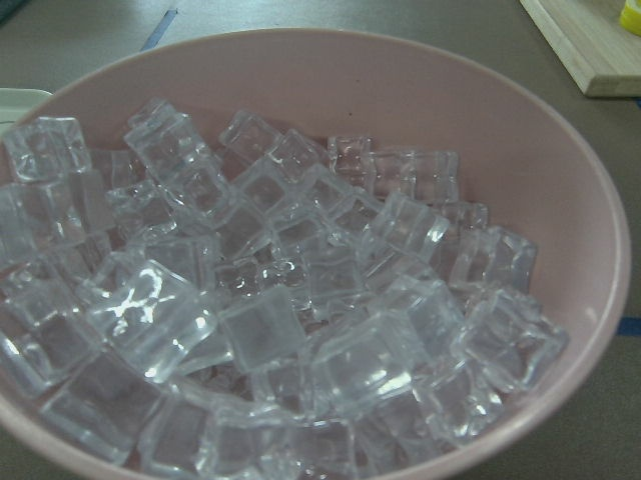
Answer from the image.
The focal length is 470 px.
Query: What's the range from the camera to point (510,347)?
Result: 12.2 centimetres
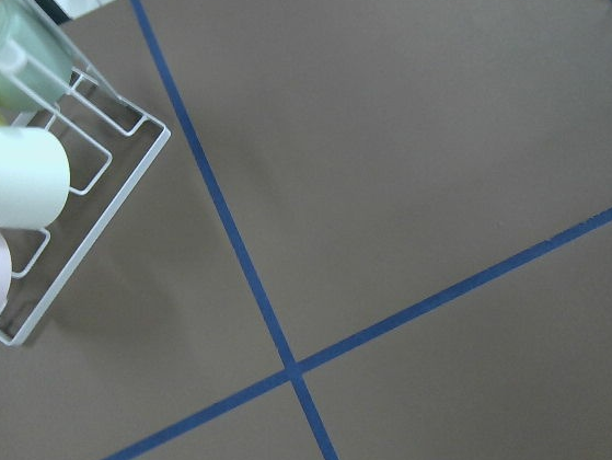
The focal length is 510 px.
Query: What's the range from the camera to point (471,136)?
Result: 43.5 centimetres
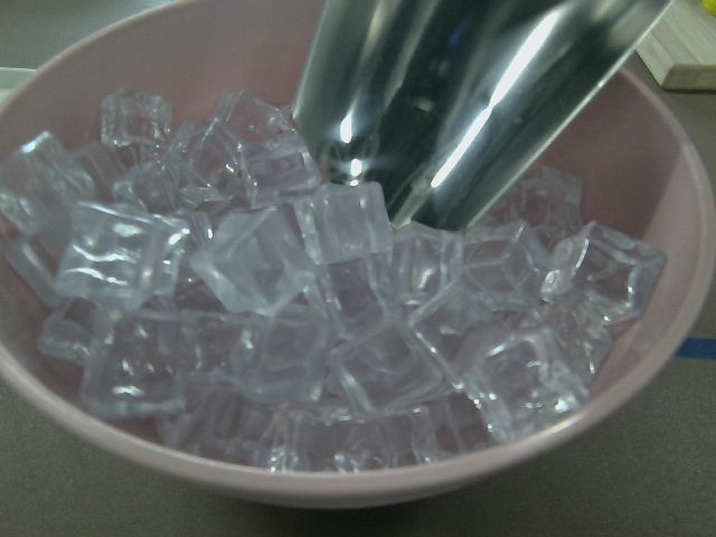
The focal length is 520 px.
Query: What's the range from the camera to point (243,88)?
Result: 21.2 centimetres
